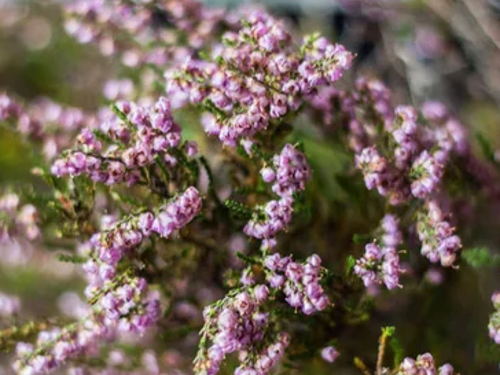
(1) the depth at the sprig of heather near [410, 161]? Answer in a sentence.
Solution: It's roughly 32.0 cm from the lens.
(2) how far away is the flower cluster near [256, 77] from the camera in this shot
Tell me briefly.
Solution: Roughly 30.1 cm.
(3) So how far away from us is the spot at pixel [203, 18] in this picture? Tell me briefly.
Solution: Looks like 35.5 cm.
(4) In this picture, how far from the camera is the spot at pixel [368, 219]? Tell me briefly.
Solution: Roughly 34.4 cm.
